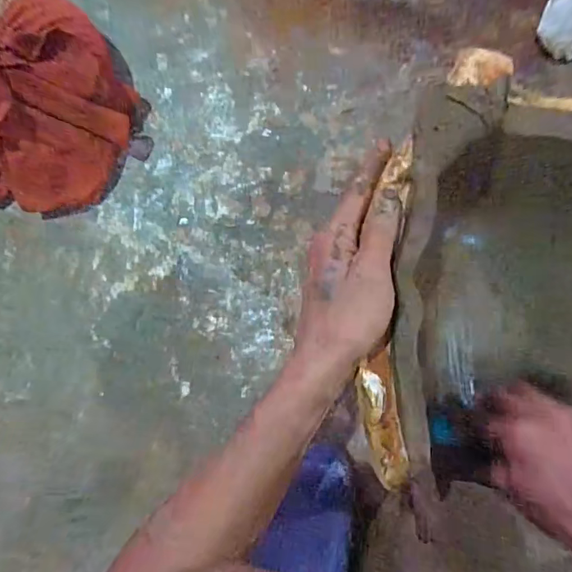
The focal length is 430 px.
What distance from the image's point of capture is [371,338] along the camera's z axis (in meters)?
0.279

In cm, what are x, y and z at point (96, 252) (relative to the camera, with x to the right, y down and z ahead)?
(-21.5, -3.7, 48.0)

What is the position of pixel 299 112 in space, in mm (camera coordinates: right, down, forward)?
(15, -195, 487)

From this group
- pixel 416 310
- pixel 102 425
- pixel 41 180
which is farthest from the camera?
pixel 102 425

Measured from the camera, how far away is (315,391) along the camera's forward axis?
0.283 m

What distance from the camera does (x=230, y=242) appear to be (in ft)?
1.592

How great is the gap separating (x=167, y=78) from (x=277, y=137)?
0.140m

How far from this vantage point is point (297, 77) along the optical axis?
19.20 inches

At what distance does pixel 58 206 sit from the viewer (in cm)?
46.2

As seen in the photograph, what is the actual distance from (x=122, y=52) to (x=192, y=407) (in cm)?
40.8

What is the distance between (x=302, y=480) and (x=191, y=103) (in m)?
0.423

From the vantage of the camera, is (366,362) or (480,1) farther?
(480,1)

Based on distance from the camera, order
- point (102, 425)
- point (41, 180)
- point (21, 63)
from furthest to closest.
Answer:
1. point (102, 425)
2. point (41, 180)
3. point (21, 63)

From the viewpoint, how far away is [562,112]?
0.388m

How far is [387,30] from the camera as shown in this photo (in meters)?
0.490

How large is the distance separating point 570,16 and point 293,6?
0.931 feet

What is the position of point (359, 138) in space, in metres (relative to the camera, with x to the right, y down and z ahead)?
(0.082, -0.164, 0.485)

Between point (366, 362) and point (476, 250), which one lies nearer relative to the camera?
point (366, 362)

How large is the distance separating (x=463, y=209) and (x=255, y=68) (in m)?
0.273

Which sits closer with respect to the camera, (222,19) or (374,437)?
(374,437)

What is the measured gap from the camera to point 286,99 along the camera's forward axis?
0.485m

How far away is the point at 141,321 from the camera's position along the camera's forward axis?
48.5cm

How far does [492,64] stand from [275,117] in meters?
0.233
